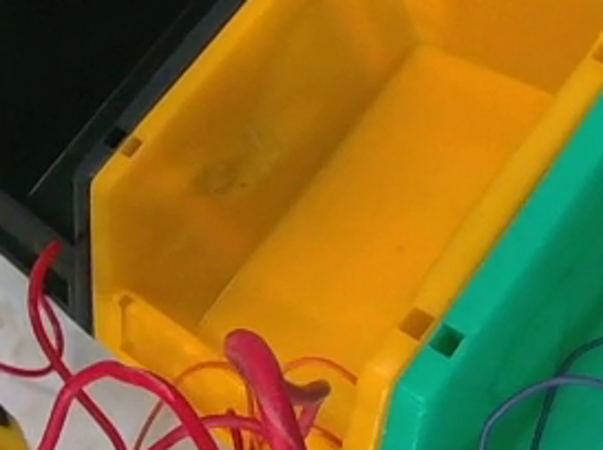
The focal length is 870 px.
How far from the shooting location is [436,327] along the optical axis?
0.207 metres

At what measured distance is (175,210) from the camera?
29.0 cm

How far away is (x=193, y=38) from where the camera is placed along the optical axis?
28.7 cm

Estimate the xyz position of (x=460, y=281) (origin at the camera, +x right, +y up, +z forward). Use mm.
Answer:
(39, -14, 211)

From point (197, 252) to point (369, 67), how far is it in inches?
3.84

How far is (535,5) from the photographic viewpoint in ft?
0.896

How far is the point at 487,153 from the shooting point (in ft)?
1.028

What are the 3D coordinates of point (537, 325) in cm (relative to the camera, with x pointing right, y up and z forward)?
(6.2, -2.6, 22.7)

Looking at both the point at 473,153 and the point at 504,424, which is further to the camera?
the point at 473,153

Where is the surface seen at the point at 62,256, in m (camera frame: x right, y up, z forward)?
(-0.085, -0.011, 0.310)

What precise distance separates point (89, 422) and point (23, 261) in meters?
0.066

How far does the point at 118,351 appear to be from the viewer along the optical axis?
0.965ft

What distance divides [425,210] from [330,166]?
0.145 feet

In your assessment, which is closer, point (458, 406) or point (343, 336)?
point (458, 406)

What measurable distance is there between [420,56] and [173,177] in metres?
0.121

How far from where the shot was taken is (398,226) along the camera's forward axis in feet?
1.026

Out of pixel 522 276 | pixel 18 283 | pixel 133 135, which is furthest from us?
pixel 18 283

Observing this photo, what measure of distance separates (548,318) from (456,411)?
0.135 feet

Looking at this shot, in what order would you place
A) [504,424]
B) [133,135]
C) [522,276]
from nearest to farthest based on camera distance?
[522,276], [504,424], [133,135]

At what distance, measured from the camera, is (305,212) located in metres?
0.329

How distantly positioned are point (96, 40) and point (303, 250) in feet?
0.475

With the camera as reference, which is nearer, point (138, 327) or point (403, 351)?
point (403, 351)

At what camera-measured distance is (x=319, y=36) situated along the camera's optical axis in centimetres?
30.4
